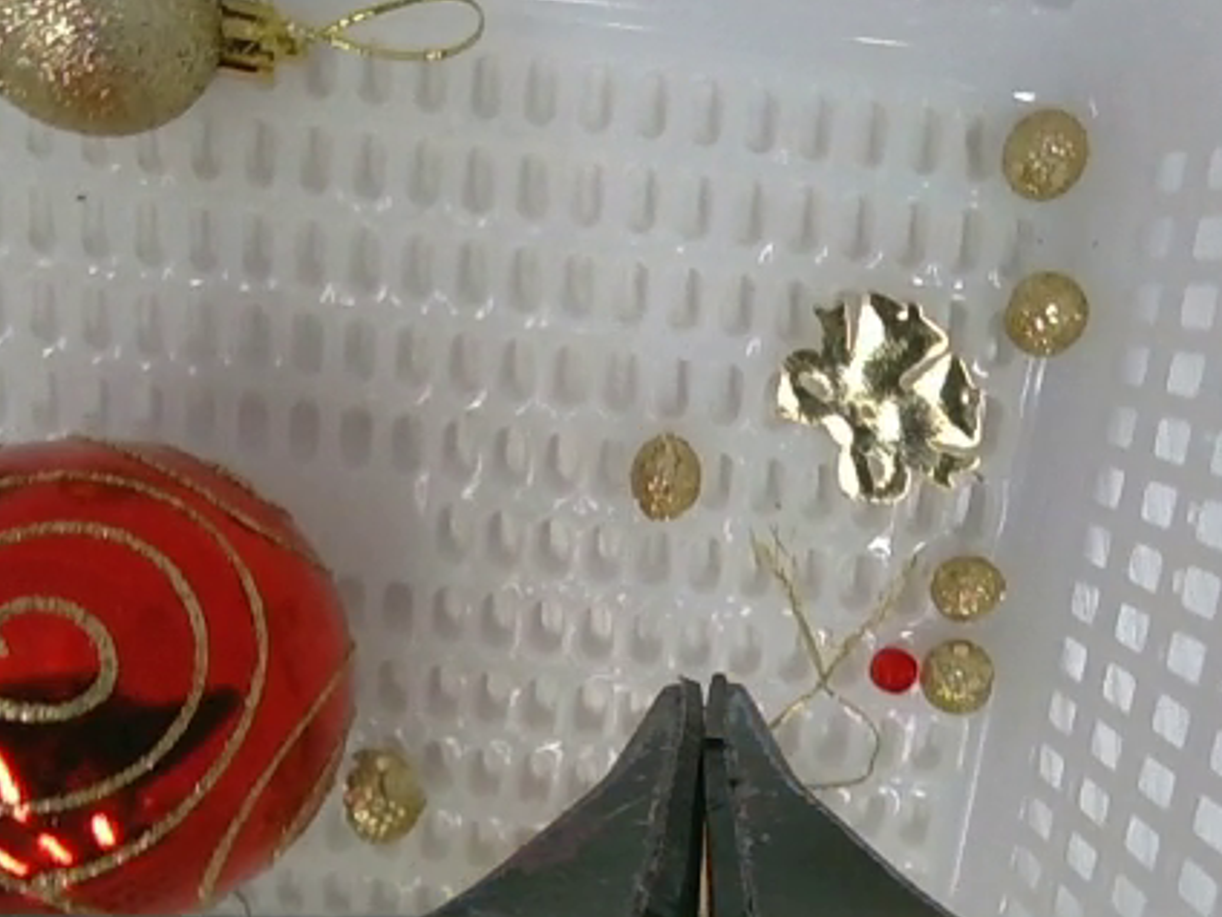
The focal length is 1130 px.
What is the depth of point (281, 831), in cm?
16.8
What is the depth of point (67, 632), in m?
0.143
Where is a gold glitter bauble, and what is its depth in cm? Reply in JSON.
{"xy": [1044, 148], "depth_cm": 19.0}
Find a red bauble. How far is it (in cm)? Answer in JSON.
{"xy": [85, 647], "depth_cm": 14.4}
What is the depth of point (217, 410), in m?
0.205
